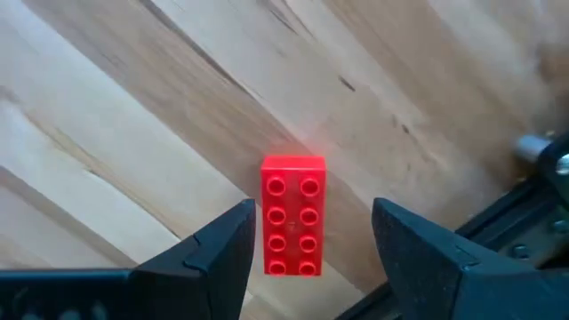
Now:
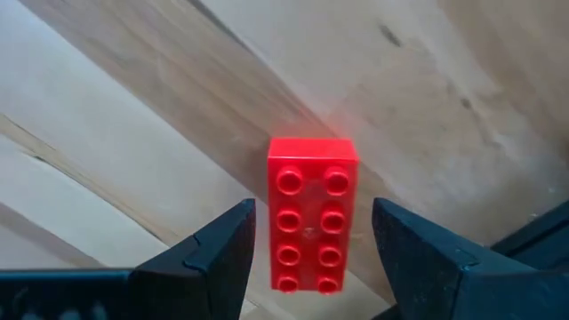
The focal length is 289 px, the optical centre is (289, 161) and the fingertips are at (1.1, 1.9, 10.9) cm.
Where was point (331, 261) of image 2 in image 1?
[309, 248]
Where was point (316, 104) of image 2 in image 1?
[297, 131]
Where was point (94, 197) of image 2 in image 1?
[129, 202]
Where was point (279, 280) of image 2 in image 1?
[270, 264]
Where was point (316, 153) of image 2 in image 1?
[298, 166]
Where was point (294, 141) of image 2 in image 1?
[281, 158]
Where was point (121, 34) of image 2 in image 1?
[161, 85]
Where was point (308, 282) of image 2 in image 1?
[293, 265]
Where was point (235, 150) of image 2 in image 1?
[237, 165]
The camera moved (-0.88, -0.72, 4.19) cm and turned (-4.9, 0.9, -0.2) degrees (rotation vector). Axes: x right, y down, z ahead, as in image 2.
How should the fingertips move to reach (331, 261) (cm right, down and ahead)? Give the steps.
Same point in image 1: (309, 248)
Lens distortion: small
With the camera's turn undone = (309, 248) rotated by (4.9, -0.9, 0.2) degrees = (304, 222)
Shift in y = 222 - 261 = -39 px
Pixels from centre = 222 - 161 = 61 px
Depth = (focal length × move down - pixels from centre × move ahead) / shift = (289 × (-0.72) - 61 × 4.19) / (-39) = (-208.08 - 255.59) / (-39) = -463.67 / (-39) = 11.9 cm
Right of the camera = (x - centre x) × depth / focal length = (331 - 289) × 11.9 / 289 = 1.7 cm
Down from the camera = (y - centre y) × depth / focal length = (261 - 161) × 11.9 / 289 = 4.1 cm
From the fingertips = (right, down, depth) - fingertips = (1.7, 4.1, 11.9) - (1.1, 1.9, 10.9) = (0.6, 2.2, 1.0) cm
Between the fingers? no
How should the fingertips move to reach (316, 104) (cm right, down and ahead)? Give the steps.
Same point in image 1: (297, 131)
Lens distortion: small
With the camera's turn undone = (297, 131) rotated by (4.9, -0.9, 0.2) degrees = (293, 106)
Shift in x = 293 - 316 = -23 px
Pixels from centre = 293 - 289 = 4 px
Depth = (focal length × move right - pixels from centre × move ahead) / shift = (289 × (-0.88) - 4 × 4.19) / (-23) = (-254.32 - 16.76) / (-23) = -271.08 / (-23) = 11.8 cm
Right of the camera = (x - centre x) × depth / focal length = (316 - 289) × 11.8 / 289 = 1.1 cm
Down from the camera = (y - centre y) × depth / focal length = (104 - 161) × 11.8 / 289 = -2.3 cm
From the fingertips = (right, down, depth) - fingertips = (1.1, -2.3, 11.8) - (1.1, 1.9, 10.9) = (0.0, -4.2, 0.9) cm
Between the fingers? no
